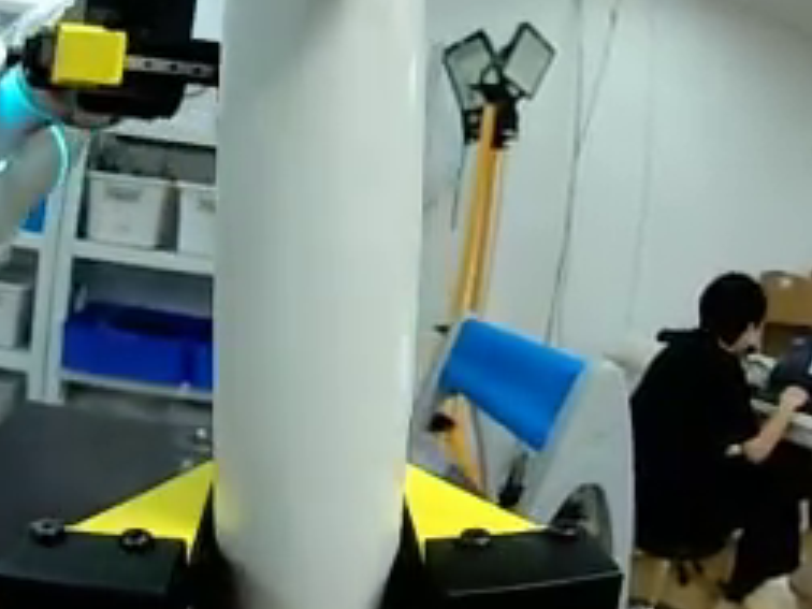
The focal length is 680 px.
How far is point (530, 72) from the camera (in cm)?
215.8
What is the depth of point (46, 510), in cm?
64.0
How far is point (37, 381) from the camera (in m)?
2.125
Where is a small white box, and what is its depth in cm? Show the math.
Pixel: (127, 204)
Endpoints: (88, 211), (172, 211)
Size in pixels = 172 − 88 = 84 px
True size ≈ 28.6 cm
Distance from the camera = focal length × true size / size in pixels = 680 × 28.6 / 84 = 231.5 cm
